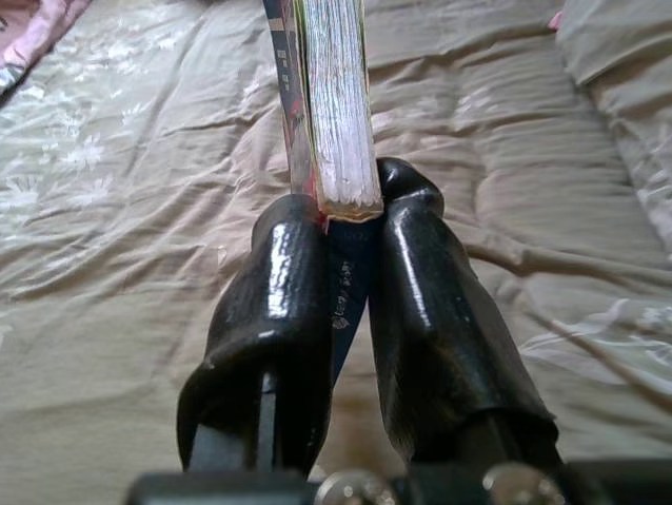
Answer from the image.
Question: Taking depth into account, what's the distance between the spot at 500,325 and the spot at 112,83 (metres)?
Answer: About 0.85 metres, straight-line.

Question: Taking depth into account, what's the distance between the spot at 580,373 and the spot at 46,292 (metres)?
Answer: About 0.49 metres, straight-line.

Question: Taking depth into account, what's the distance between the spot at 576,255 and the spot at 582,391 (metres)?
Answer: About 0.12 metres, straight-line.

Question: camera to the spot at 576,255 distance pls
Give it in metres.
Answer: Around 0.34 metres.

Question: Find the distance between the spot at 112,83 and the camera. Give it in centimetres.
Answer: It's about 74 centimetres away.

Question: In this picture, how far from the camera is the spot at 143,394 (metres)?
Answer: About 0.34 metres from the camera.

